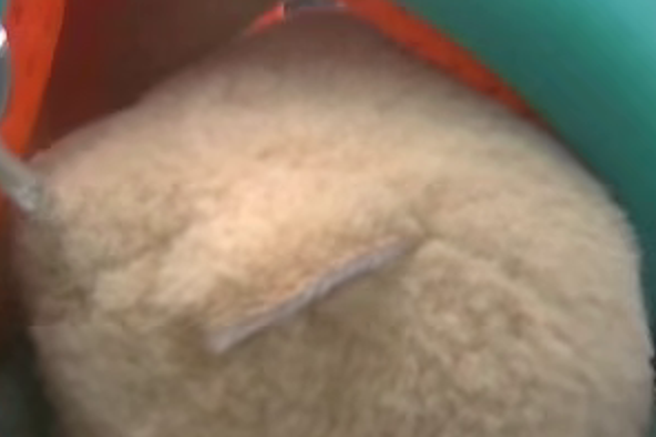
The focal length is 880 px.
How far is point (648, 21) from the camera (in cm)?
8.2
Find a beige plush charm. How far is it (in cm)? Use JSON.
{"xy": [329, 358], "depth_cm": 7.1}
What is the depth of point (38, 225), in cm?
7.4
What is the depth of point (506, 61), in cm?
7.8
